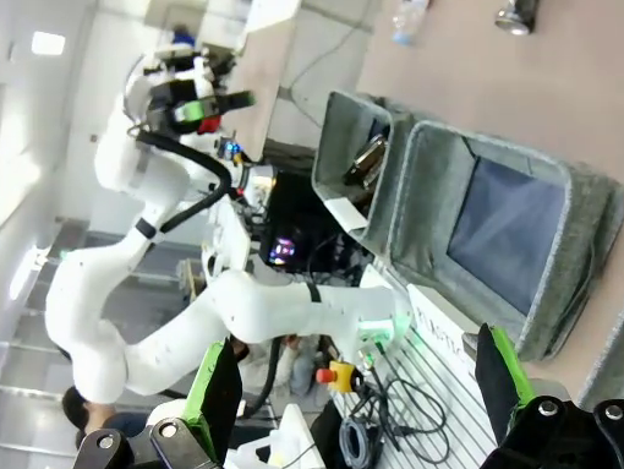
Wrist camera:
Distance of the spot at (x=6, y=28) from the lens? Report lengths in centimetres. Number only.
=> 261.3
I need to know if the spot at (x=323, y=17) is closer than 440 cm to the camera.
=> yes
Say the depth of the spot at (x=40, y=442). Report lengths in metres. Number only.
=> 2.785
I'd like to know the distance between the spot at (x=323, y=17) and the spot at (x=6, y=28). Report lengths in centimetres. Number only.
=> 247.6
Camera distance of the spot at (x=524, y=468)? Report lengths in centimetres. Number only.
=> 7.8
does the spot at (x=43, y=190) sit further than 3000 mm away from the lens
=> yes
